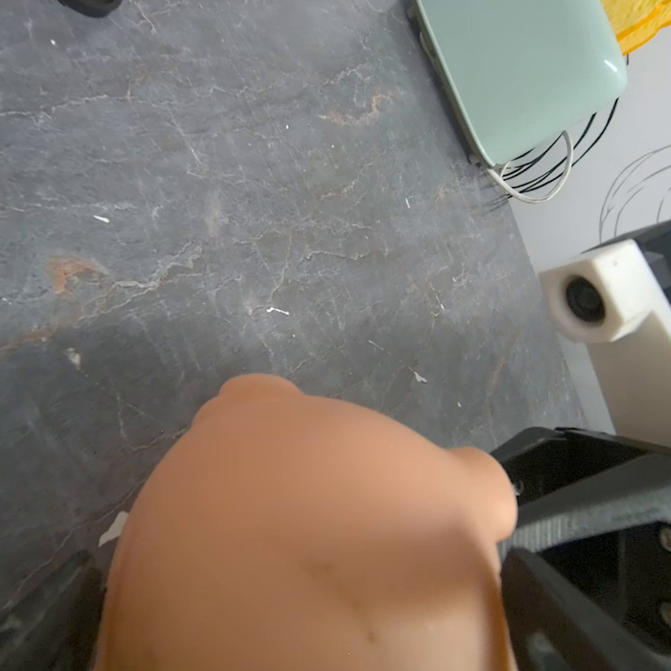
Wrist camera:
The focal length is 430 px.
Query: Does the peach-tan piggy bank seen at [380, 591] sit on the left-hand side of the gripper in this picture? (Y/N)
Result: N.
